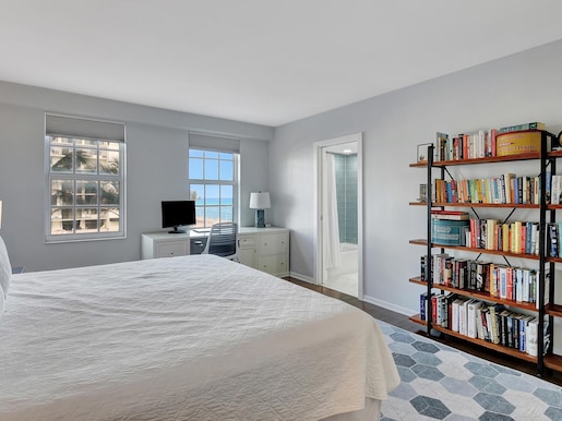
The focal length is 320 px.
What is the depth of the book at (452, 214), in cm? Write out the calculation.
Edge pixels: (431, 213), (469, 216)
Real size: about 34.3 cm
Size in pixels = sqrt((469 - 431)^2 + (216 - 213)^2) = 38 px
Distance from the camera = focal length * real size / size in pixels = 320 * 34.3 / 38 = 288.8 cm
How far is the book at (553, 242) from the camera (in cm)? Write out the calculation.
Edge pixels: (552, 223), (554, 257)
Real size: about 23.9 cm
Size in pixels = sqrt((554 - 552)^2 + (257 - 223)^2) = 34 px
Distance from the camera = focal length * real size / size in pixels = 320 * 23.9 / 34 = 224.9 cm
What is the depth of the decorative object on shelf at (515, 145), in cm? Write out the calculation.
Edge pixels: (495, 144), (540, 141)
Real size: about 34.2 cm
Size in pixels = sqrt((540 - 495)^2 + (144 - 141)^2) = 45 px
Distance from the camera = focal length * real size / size in pixels = 320 * 34.2 / 45 = 243.2 cm
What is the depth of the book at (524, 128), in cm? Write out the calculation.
Edge pixels: (497, 129), (545, 125)
Real size: about 35.8 cm
Size in pixels = sqrt((545 - 497)^2 + (129 - 125)^2) = 48 px
Distance from the camera = focal length * real size / size in pixels = 320 * 35.8 / 48 = 238.7 cm
